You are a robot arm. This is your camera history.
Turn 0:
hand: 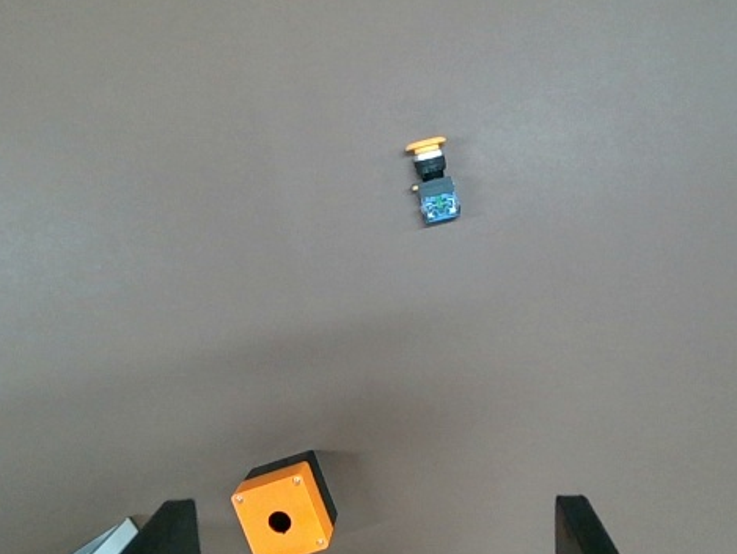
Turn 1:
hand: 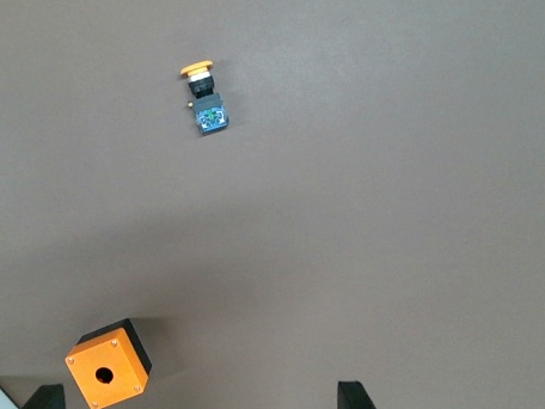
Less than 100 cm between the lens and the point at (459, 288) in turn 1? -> Yep
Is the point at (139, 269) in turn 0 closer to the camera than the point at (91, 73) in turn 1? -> Nope
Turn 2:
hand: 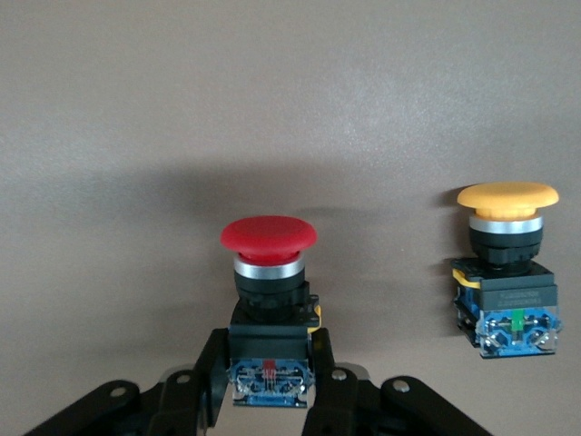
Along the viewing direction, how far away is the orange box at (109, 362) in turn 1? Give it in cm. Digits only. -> 52.8
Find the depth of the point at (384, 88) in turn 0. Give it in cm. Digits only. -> 58.6
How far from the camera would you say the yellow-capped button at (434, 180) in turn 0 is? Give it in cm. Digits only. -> 56.3
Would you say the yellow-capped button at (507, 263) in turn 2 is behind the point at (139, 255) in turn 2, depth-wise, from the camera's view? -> Nope
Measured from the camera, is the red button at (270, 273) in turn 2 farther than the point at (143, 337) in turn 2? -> Nope
